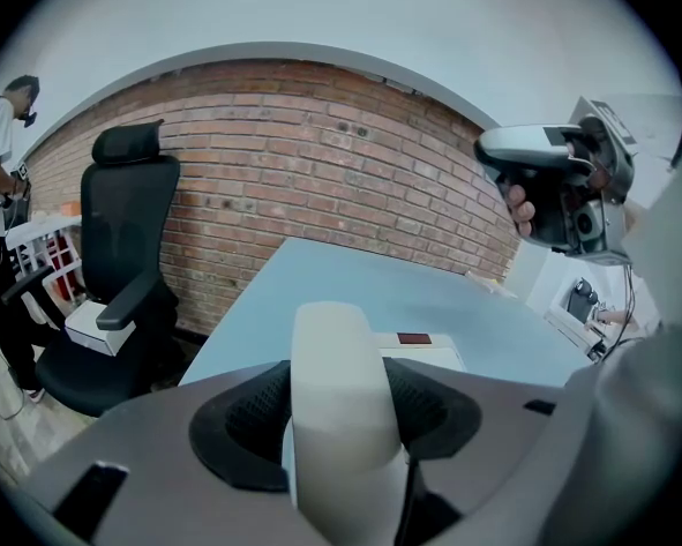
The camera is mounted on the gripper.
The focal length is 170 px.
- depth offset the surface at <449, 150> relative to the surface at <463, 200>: -9 centimetres
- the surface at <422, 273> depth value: 65 centimetres
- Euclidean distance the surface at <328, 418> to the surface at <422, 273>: 67 centimetres
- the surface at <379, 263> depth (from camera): 62 centimetres
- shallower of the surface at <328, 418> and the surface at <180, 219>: the surface at <328, 418>
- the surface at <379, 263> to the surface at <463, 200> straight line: 51 centimetres
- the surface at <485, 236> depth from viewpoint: 74 centimetres
